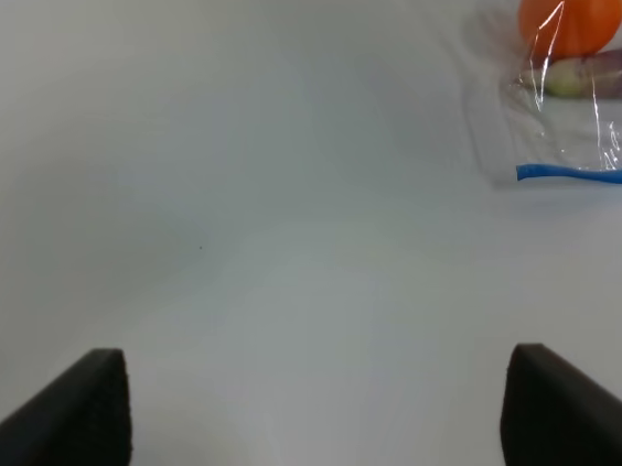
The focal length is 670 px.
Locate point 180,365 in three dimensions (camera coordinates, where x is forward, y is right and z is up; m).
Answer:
(0.400, -0.078, -0.079)

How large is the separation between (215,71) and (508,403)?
1.277 feet

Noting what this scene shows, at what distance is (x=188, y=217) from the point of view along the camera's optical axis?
1.411 ft

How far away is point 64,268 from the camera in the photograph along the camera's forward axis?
0.415m

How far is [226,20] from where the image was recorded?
1.593ft

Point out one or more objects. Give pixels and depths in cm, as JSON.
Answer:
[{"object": "bag", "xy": [562, 107], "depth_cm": 47.9}]

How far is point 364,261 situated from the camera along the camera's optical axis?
42.7cm

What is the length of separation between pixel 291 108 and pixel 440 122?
0.104 m

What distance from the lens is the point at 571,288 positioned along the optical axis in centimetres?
42.9

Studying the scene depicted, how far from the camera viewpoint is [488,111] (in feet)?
1.547

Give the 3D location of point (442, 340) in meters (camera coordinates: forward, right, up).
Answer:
(0.413, 0.081, -0.066)

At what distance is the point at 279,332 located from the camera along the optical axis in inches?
16.09

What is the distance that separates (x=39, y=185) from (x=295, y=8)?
220 millimetres

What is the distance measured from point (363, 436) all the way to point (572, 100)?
278 mm

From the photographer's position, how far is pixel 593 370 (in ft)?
1.350
